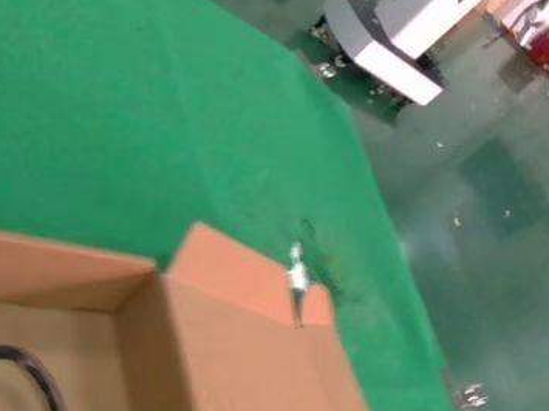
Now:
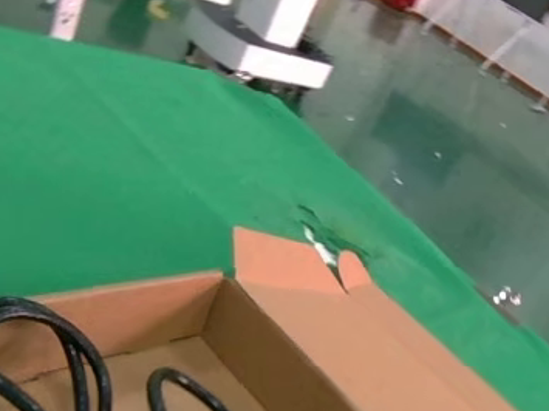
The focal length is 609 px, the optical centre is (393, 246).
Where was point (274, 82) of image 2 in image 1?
[383, 84]
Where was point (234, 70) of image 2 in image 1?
[350, 58]
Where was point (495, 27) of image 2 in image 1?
out of view
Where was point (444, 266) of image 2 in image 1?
[421, 336]
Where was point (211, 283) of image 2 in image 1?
[137, 270]
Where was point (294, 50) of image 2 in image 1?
[414, 61]
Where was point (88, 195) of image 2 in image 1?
[90, 131]
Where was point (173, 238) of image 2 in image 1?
[150, 204]
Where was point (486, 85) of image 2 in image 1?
out of view
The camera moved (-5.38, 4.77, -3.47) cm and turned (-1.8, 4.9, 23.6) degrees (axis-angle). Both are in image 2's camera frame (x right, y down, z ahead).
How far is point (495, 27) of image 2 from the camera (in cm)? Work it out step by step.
In image 1: out of view, so can't triangulate
Depth: about 633.9 cm
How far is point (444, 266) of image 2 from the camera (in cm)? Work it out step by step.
In image 1: (421, 336)
Lens distortion: small
Corrected for the turn = (421, 336) rotated by (1.8, -4.9, -23.6) degrees = (400, 309)
Parallax in x = 400 - 444 = -44 px
Pixels from centre = 400 - 393 = 7 px
Depth = (focal length * move right - pixels from centre * move ahead) / parallax = (609 * (-5.38) - 7 * (-3.47)) / (-44) = (-3276.42 - (-24.29)) / (-44) = -3252.13 / (-44) = 73.9 cm
